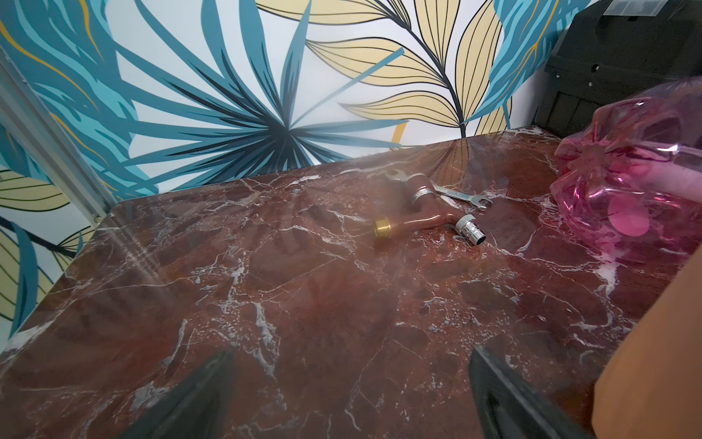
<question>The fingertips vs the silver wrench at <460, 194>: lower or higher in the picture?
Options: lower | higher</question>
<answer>lower</answer>
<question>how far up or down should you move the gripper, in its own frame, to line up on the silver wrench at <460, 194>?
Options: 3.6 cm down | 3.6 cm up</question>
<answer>3.6 cm down</answer>
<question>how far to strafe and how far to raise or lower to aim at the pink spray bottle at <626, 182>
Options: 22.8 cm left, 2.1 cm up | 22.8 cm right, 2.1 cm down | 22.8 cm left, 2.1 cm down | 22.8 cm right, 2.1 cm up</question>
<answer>22.8 cm right, 2.1 cm up</answer>
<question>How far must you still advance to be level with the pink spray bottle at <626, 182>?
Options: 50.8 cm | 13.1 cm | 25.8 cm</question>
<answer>13.1 cm</answer>
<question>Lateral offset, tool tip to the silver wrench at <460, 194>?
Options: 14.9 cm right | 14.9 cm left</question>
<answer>14.9 cm right</answer>
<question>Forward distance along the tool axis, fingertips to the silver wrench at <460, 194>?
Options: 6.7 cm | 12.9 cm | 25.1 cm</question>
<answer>25.1 cm</answer>
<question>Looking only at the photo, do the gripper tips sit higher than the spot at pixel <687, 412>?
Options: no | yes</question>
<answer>yes</answer>
